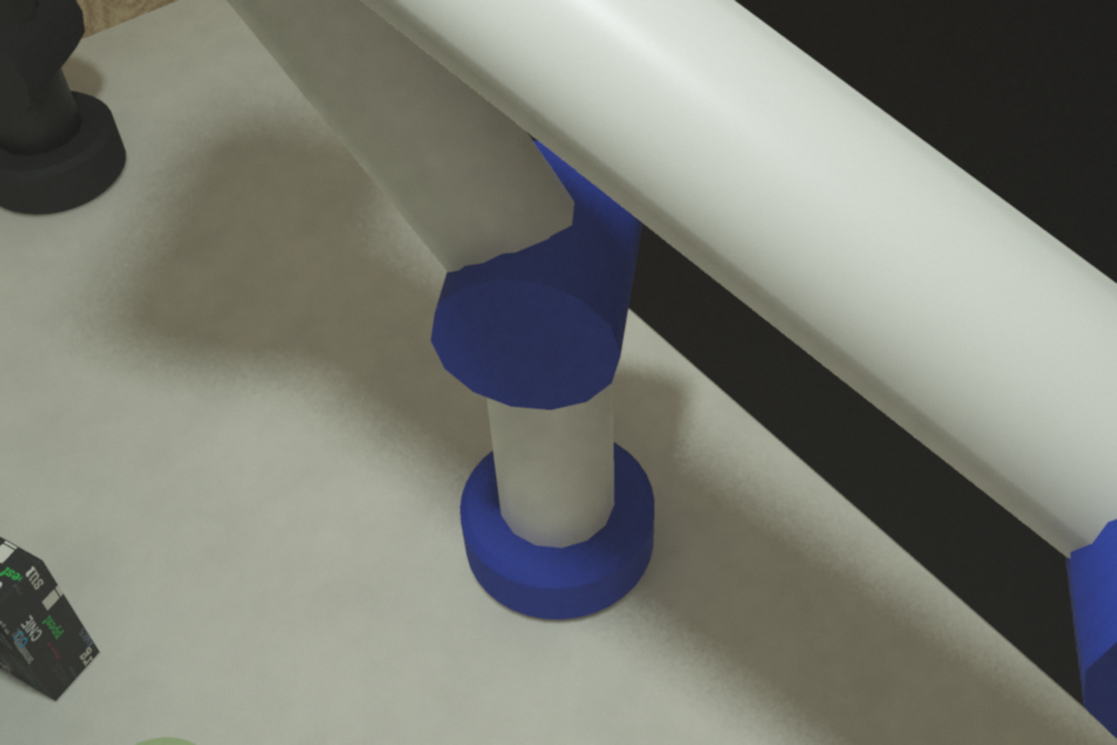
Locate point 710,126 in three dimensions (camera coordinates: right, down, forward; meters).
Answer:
(0.033, -0.053, 0.275)

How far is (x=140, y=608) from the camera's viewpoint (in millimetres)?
609

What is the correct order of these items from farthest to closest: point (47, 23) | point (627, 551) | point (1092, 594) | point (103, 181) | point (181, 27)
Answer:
point (181, 27) → point (103, 181) → point (47, 23) → point (627, 551) → point (1092, 594)

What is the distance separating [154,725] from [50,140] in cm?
39.0

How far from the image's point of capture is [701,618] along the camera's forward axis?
0.59 meters

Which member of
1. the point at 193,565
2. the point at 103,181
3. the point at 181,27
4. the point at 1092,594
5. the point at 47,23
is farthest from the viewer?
the point at 181,27

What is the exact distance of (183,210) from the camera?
799mm

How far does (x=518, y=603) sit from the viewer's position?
23.18 inches

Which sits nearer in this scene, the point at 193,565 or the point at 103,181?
the point at 193,565

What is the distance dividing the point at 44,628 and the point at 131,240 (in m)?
0.30

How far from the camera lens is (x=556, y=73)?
28.5 cm

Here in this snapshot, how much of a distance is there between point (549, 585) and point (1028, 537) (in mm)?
900

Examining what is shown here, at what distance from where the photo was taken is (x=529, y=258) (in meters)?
0.45

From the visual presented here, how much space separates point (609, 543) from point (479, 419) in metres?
0.13

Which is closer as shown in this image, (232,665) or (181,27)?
(232,665)

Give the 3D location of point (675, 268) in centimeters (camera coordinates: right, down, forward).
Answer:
(14.7, -13.1, 160.5)

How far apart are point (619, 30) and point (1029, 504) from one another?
0.14 metres

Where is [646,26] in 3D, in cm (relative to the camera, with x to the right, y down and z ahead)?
(1.9, -7.6, 27.9)

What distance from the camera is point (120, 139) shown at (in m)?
0.82

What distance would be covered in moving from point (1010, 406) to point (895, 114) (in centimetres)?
161.5

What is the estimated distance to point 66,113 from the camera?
784 mm

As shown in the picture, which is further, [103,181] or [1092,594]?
[103,181]

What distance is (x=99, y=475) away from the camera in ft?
2.18
